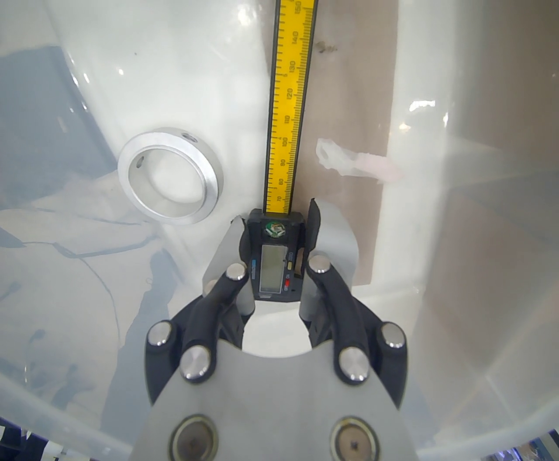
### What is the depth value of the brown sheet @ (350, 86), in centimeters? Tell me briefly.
8.8 cm, roughly.

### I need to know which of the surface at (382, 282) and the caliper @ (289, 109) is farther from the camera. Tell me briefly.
It's the surface at (382, 282).

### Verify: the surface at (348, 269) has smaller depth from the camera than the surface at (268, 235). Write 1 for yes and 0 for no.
1

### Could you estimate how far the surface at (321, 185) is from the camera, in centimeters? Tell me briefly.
Maybe 11.1 cm.

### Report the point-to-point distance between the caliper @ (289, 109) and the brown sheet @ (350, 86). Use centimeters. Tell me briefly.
2.8 cm

